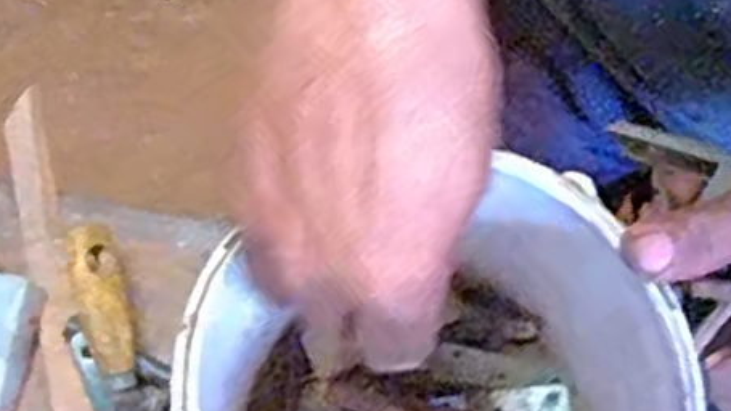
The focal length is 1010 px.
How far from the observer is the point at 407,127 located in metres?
0.28

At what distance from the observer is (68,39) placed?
56.96 inches

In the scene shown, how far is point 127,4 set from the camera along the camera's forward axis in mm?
1475

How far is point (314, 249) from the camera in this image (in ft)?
0.95

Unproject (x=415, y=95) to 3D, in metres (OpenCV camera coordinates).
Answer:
(0.014, -0.030, 0.278)

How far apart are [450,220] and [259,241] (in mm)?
60

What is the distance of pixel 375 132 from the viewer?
0.915ft

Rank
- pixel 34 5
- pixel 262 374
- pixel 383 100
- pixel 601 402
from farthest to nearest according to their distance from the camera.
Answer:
pixel 34 5 > pixel 262 374 > pixel 601 402 > pixel 383 100

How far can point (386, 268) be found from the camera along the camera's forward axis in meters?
0.29

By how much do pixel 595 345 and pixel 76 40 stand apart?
1.17 metres

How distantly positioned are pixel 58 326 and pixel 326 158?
327mm

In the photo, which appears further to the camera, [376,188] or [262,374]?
[262,374]

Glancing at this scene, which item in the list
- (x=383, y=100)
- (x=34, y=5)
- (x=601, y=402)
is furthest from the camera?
(x=34, y=5)

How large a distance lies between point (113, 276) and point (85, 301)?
0.02 m

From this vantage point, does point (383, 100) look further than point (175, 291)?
No

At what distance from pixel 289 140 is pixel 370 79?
0.03m

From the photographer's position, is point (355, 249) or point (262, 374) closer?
point (355, 249)

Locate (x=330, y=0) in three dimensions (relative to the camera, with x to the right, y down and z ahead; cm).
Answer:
(-1.0, -5.6, 27.5)

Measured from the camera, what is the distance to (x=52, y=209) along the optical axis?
0.58m

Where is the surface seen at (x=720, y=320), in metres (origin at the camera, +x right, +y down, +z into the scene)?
(0.142, 0.046, 0.417)

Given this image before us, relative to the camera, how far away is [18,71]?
4.639 feet

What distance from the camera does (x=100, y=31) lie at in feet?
4.76

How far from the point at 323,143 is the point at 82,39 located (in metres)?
1.25
